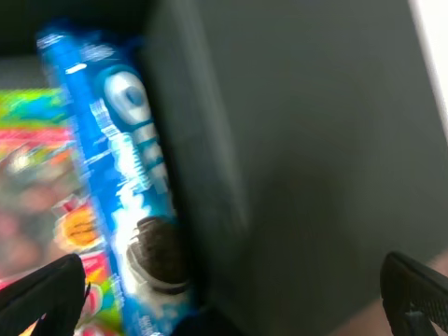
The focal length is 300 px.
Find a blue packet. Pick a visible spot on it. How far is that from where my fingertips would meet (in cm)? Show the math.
Where the fingertips would meet: pixel (227, 277), depth ≈ 9.5 cm
Blue packet: pixel (94, 74), depth ≈ 15.8 cm
Ahead = object depth − fingertip depth = 15.8 − 9.5 = 6.3 cm
Right of the fingertips ≈ -7.0 cm
Down from the fingertips ≈ -8.3 cm
Total distance = √(ahead² + right² + down²) = √(6.3² + (-7.0)² + (-8.3)²) = 12.6 cm
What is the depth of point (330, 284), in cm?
16.1
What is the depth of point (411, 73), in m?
0.204
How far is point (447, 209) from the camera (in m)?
0.209
